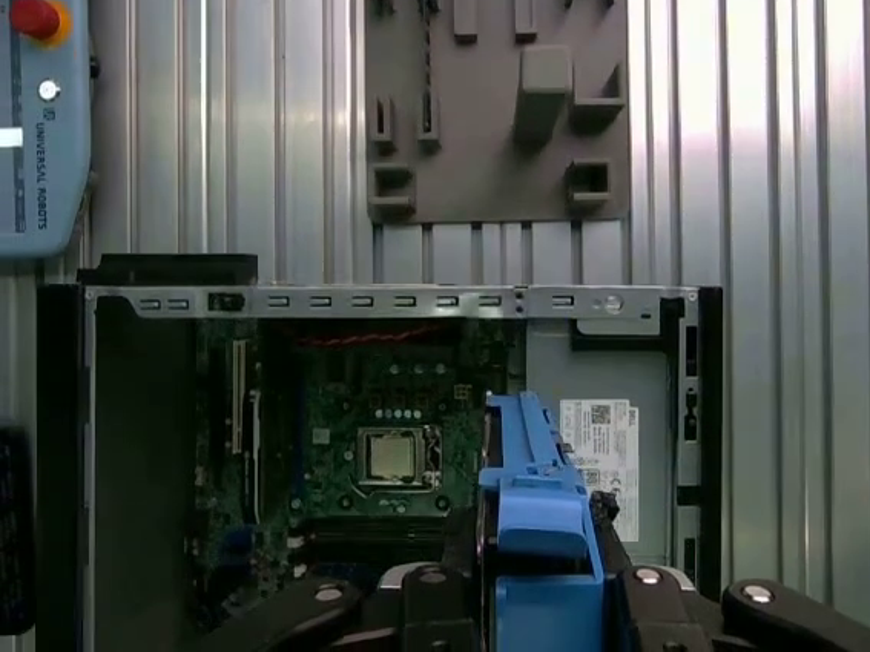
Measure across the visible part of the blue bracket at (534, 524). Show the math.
Physical span ≈ 2.0 cm
Endpoints: (497, 528), (591, 519)
Span in pixels = sqrt((591 - 497)^2 + (528 - 519)^2) = 94 px
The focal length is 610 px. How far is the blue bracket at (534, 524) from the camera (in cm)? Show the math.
Distance = focal length * physical span / span in pixels = 610 * 2.0 / 94 = 13.0 cm
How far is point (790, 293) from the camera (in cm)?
47.9
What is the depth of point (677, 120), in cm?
48.2
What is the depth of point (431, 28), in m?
0.47
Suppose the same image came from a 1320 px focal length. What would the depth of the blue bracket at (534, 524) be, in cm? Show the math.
Distance = focal length * physical span / span in pixels = 1320 * 2.0 / 94 = 28.1 cm
